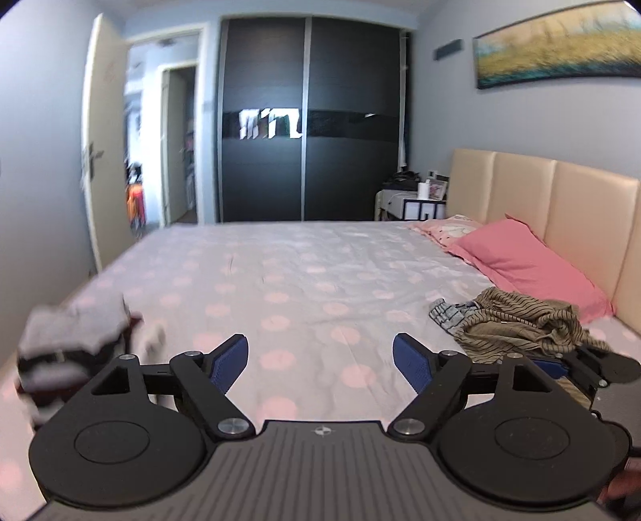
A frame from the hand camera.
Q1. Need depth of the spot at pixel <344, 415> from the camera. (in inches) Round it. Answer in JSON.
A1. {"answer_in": 19}

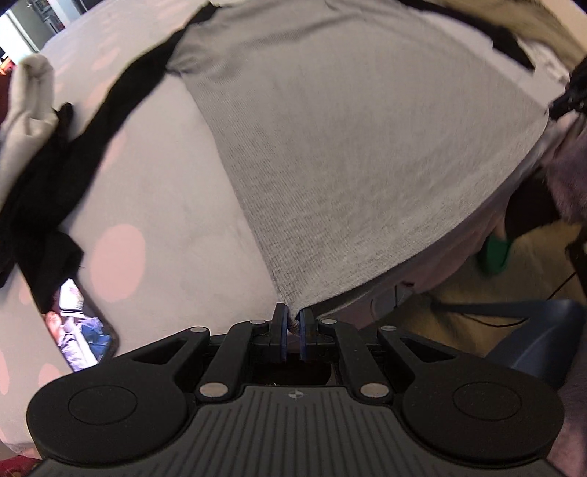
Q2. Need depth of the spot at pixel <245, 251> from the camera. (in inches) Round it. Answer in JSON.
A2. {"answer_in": 8}

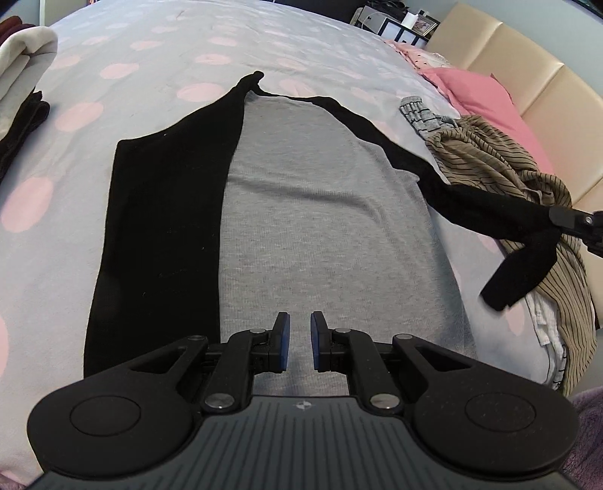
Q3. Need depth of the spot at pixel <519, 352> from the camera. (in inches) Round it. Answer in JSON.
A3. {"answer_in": 12}

